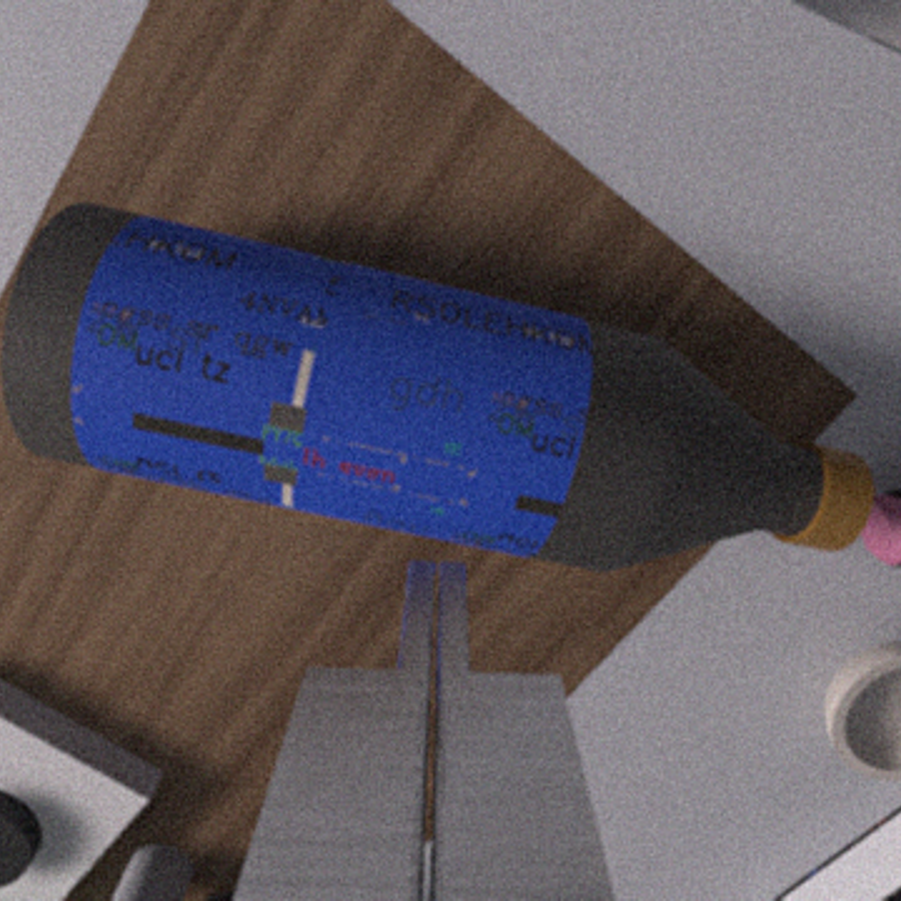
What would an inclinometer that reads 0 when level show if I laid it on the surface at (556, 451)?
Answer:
11°.
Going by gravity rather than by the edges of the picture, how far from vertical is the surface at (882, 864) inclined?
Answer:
0°.
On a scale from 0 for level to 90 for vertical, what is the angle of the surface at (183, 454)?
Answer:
26°.
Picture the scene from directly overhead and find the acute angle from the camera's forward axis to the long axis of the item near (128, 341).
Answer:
74°.
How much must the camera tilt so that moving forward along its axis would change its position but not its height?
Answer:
70°.
